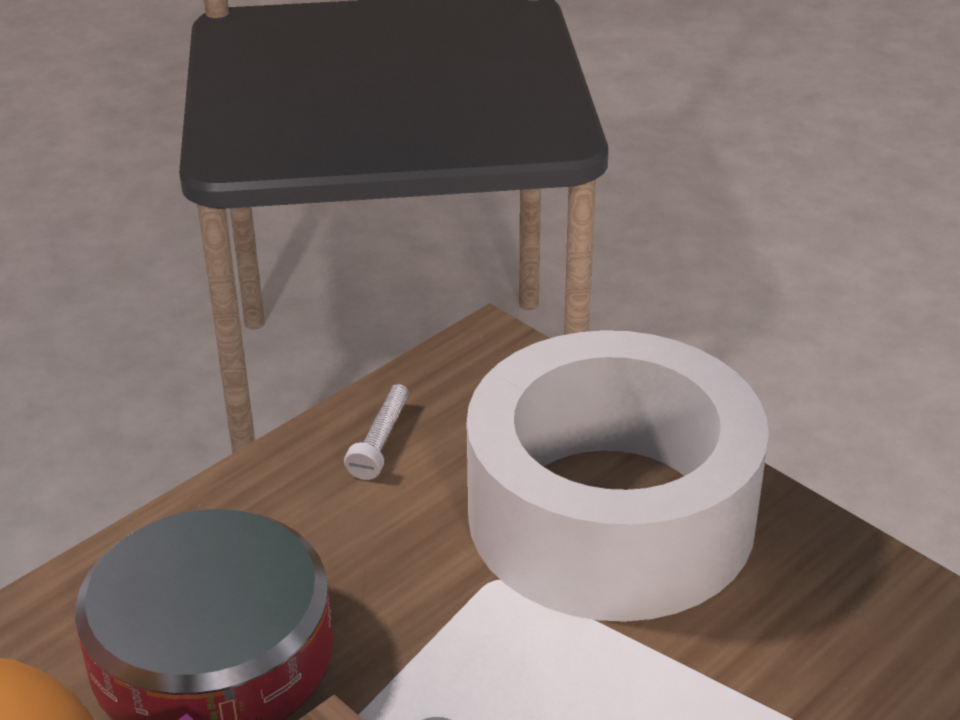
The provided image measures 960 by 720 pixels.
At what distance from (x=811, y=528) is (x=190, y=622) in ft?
0.783

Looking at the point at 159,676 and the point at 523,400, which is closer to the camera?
the point at 159,676

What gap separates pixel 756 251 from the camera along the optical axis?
89.15 inches

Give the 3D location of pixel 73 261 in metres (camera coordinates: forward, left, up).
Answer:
(2.258, 0.591, 0.143)

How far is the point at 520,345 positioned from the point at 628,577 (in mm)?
170

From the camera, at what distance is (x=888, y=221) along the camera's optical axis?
232.5 cm

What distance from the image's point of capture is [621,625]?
55.7 centimetres

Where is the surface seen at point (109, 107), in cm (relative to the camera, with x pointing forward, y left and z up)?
(262.5, 62.6, 42.7)

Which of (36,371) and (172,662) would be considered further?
(36,371)

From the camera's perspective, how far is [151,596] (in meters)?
0.522

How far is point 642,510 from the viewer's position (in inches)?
21.03

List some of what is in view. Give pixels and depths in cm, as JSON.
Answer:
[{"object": "bolt", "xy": [368, 451], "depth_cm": 61.1}]

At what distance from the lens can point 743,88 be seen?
8.729 ft

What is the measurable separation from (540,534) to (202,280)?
1734mm

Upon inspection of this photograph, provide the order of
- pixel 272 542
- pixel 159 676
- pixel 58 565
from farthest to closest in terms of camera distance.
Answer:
1. pixel 58 565
2. pixel 272 542
3. pixel 159 676

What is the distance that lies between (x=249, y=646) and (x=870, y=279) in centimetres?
182.6

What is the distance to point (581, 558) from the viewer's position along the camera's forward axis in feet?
1.778

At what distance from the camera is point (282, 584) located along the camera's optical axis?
1.726 feet
